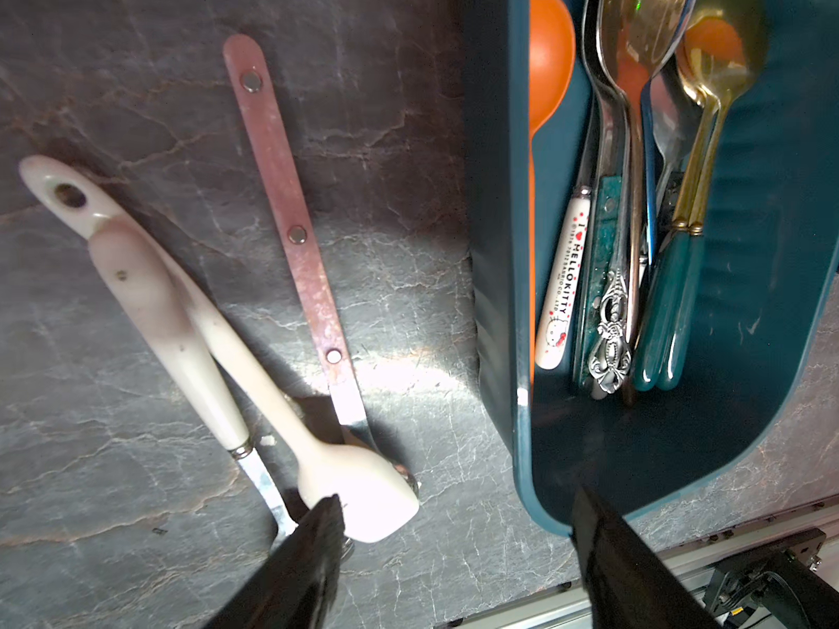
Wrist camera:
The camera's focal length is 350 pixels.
| L/R of the white ceramic spoon located at 347,470 w.r.t. gripper | Left |
| the white ceramic spoon located at 347,470 approach depth from the fingertips | 4 centimetres |
